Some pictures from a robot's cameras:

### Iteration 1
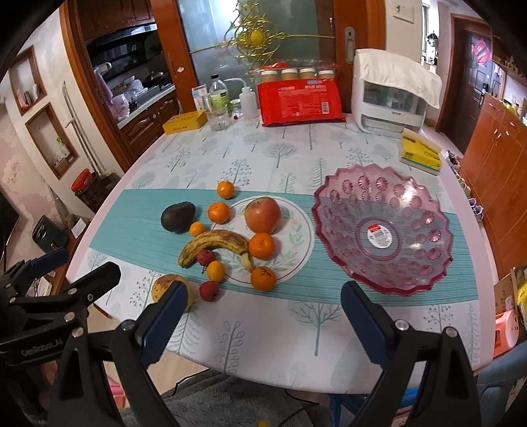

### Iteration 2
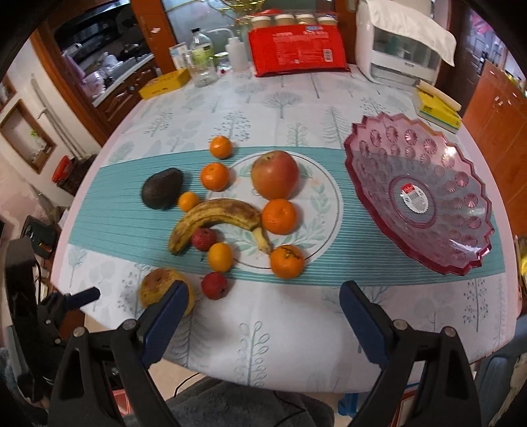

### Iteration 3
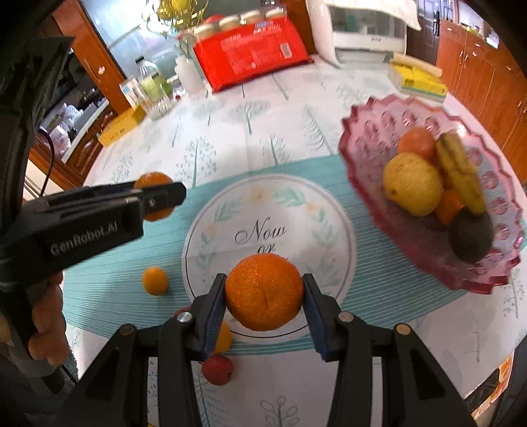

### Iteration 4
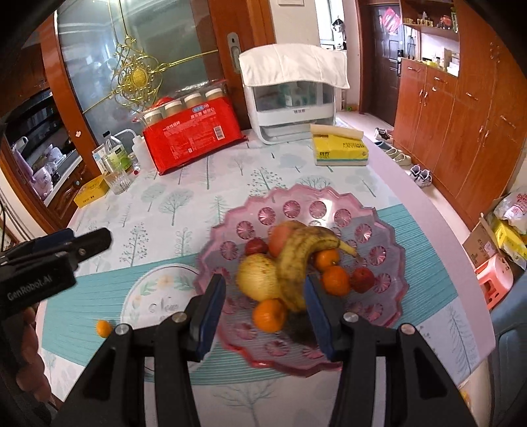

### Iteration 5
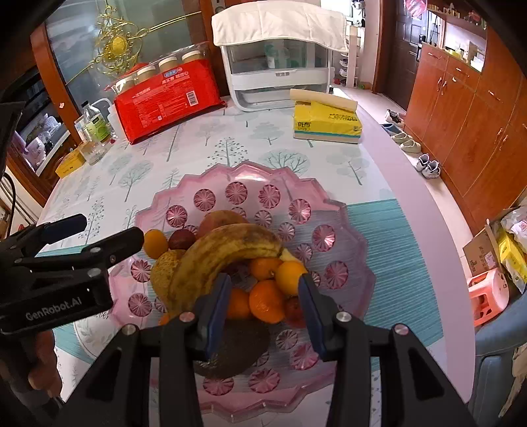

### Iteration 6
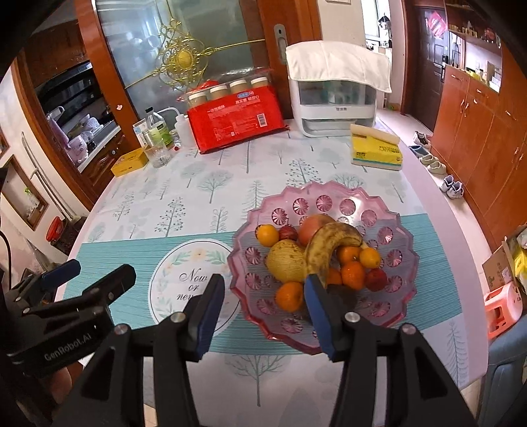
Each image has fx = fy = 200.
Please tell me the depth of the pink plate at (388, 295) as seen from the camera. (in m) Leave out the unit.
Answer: 0.229
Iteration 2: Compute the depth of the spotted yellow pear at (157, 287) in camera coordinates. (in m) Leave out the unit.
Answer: 0.197
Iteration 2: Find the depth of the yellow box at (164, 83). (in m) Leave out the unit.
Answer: 0.513
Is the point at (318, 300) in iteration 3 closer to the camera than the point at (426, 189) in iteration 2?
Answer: Yes
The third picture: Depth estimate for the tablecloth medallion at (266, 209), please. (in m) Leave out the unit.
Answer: 0.244
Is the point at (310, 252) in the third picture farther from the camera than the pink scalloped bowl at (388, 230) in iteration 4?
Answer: No
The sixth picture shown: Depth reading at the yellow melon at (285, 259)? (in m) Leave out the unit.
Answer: 0.268
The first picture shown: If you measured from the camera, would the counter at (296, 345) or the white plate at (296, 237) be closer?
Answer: counter
